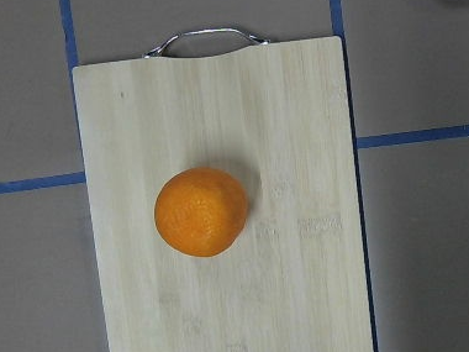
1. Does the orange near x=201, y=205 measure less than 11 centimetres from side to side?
yes
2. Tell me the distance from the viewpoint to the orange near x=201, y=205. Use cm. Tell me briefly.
The z-distance from the camera to the orange near x=201, y=205 is 44.3 centimetres.
